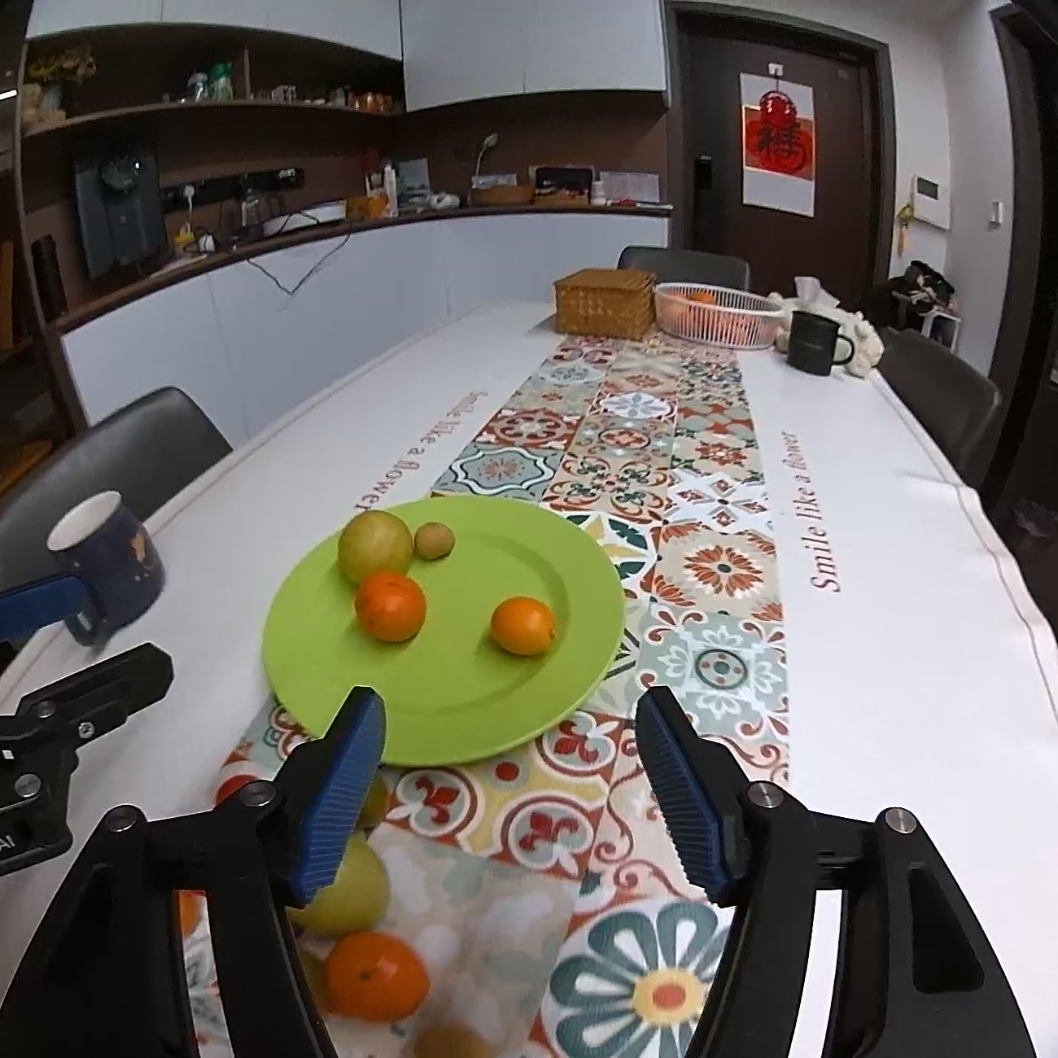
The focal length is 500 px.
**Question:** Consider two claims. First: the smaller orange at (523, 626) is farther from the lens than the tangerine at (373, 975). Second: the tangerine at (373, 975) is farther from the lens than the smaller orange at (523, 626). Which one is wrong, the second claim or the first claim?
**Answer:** the second claim

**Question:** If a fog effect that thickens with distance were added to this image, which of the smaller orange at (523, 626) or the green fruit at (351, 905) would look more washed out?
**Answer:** the smaller orange

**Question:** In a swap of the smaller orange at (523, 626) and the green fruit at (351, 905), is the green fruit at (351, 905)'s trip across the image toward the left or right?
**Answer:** right

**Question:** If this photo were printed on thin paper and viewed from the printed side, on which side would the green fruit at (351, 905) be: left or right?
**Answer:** left

